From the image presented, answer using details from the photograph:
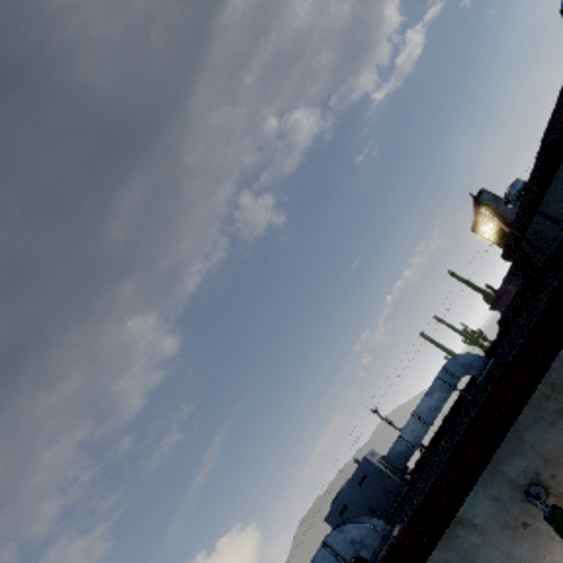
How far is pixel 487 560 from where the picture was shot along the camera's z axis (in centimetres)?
490

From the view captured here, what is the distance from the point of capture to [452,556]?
16.3 feet

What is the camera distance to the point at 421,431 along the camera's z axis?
11.7 metres

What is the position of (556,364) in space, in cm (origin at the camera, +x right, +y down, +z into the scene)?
(214, 62, 490)

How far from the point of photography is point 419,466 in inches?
511

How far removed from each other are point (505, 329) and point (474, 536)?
8.22 m

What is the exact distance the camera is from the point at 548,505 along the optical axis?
4362mm

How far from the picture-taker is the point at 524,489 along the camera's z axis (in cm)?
488

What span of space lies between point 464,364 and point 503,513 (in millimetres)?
6948

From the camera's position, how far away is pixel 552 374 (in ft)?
16.1

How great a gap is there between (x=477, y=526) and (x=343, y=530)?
11.8 ft

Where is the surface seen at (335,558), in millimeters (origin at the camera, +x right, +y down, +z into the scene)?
(702, 3455, 8200)

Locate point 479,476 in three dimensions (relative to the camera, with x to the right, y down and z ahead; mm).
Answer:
(1535, 1464, 4923)

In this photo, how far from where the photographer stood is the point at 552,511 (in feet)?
14.1

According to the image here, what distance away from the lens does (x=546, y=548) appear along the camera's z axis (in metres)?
4.80
